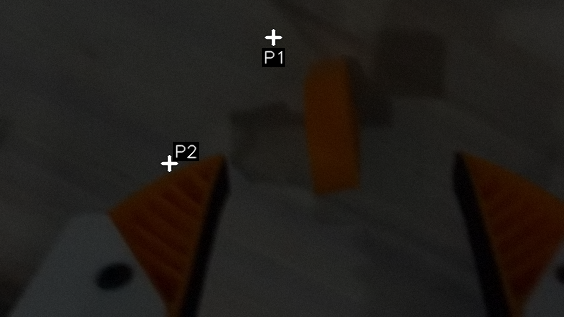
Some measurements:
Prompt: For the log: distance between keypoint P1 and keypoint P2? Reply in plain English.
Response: distance from keypoint P1 to keypoint P2 is roughly 102 mm

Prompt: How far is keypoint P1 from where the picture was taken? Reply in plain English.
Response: Judging by eye, keypoint P1 is 267 mm from the camera.

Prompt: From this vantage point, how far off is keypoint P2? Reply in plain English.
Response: The camera sees keypoint P2 at a depth of 305 mm.

